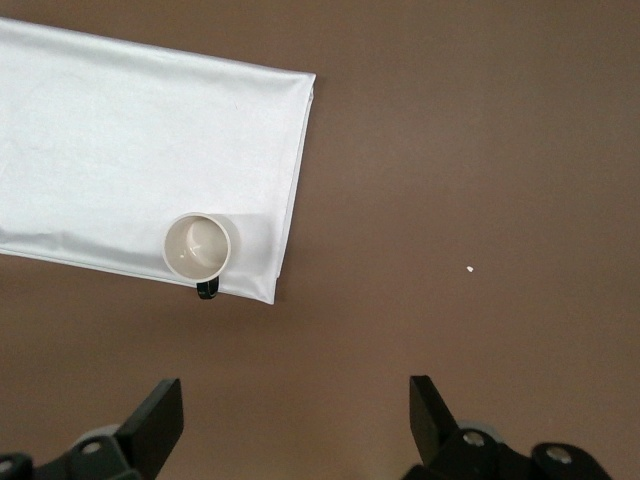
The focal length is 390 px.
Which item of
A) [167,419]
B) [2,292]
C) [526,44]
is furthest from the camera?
[2,292]

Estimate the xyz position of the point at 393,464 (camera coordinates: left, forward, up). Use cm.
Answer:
(-12.0, 64.7, -37.6)

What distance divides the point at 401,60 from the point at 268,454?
66.4 cm

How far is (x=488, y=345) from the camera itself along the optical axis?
621 mm

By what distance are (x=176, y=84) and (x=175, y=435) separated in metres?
0.557

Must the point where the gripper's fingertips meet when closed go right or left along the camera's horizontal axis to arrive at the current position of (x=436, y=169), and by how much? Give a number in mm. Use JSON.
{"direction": "right", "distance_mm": 185}

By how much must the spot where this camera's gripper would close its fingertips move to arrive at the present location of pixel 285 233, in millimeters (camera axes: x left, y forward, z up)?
(46, 436, 72)

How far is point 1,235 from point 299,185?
466 mm

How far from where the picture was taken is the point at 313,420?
638 millimetres

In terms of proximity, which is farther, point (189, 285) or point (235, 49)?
point (189, 285)

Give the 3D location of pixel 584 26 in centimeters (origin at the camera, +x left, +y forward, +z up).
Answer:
(-38.3, 56.1, 31.5)

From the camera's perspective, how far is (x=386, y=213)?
1.961ft

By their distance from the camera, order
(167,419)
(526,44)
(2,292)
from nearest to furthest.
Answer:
(167,419) < (526,44) < (2,292)

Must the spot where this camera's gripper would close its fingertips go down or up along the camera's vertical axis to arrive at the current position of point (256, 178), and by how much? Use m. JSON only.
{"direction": "up", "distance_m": 0.156}

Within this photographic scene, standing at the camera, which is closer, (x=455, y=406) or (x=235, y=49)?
(x=235, y=49)

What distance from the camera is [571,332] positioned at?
61.8cm

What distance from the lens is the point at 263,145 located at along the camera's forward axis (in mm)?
586

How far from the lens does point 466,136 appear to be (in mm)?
583

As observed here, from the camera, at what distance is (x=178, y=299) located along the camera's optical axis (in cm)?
61.6

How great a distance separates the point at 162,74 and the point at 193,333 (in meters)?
0.402

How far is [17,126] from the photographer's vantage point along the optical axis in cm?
57.9

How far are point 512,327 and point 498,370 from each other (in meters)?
0.075

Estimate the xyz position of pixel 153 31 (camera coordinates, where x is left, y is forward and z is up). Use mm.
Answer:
(250, 568, 312)

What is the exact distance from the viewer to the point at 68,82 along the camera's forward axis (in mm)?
575

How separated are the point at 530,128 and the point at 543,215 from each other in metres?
0.134

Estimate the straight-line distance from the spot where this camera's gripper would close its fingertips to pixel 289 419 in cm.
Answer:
53.1
